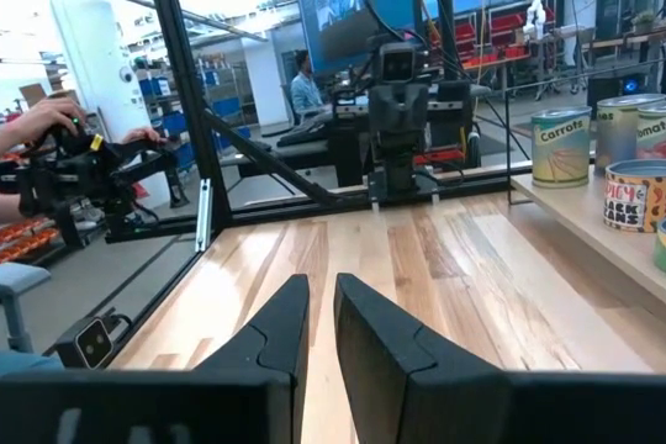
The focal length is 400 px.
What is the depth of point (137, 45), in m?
3.846
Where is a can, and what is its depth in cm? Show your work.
Location: (563, 137)
Endpoints: (561, 109), (561, 186)
Span in pixels = 186 - 109 = 77 px
Real span ≈ 10.2 cm
Depth = focal length · real span / span in pixels = 400 · 10.2 / 77 = 53.0 cm
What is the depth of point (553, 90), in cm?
392.8
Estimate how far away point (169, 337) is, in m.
0.465
